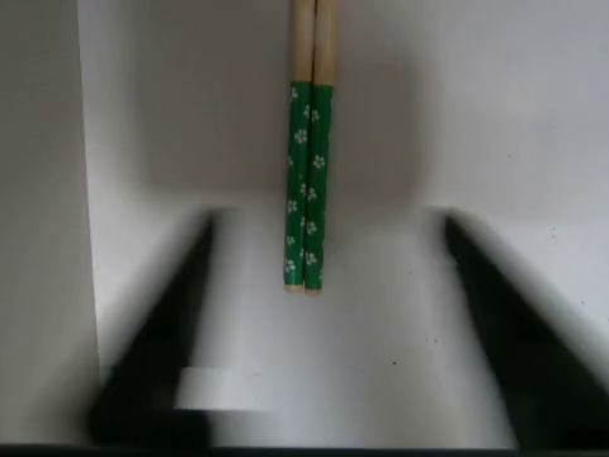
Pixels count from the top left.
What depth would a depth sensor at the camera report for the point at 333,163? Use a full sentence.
The point at 333,163 is at a depth of 15.4cm.
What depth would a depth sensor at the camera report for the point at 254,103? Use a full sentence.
The point at 254,103 is at a depth of 14.9cm.
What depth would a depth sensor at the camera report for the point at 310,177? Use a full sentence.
The point at 310,177 is at a depth of 15.2cm.
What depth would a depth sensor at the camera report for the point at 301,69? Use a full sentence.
The point at 301,69 is at a depth of 14.2cm.
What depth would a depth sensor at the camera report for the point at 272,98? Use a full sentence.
The point at 272,98 is at a depth of 14.8cm.
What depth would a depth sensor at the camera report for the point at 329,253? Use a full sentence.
The point at 329,253 is at a depth of 16.4cm.
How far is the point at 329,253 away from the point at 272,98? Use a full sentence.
The distance from the point at 329,253 to the point at 272,98 is 6.2cm.
